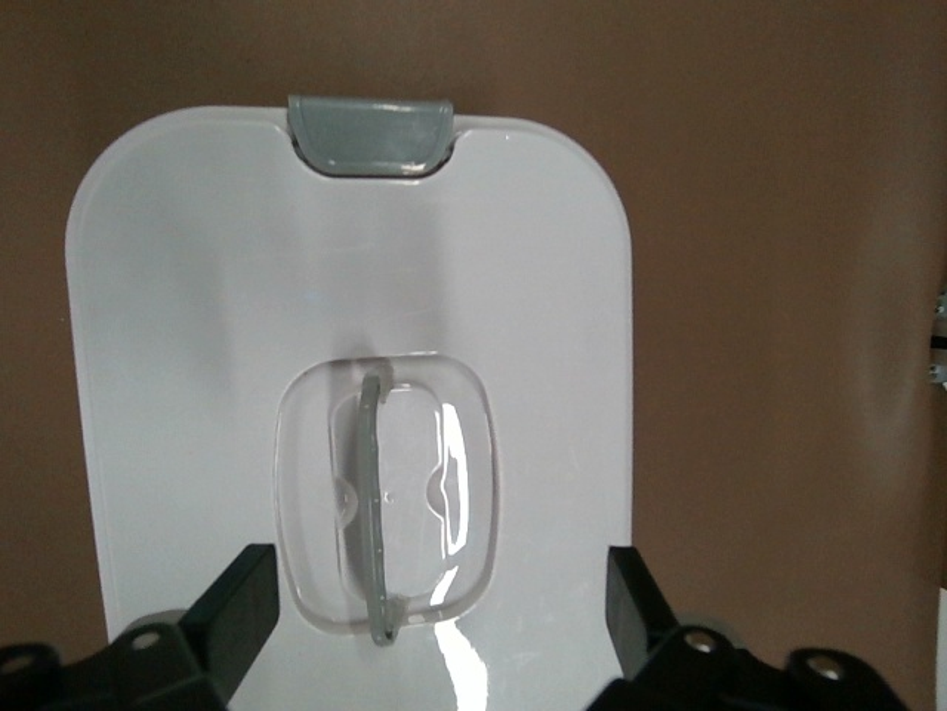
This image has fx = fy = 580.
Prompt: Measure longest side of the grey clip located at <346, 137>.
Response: 6 cm.

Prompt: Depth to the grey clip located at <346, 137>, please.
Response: 22 cm.

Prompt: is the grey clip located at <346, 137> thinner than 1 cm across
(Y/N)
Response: N.

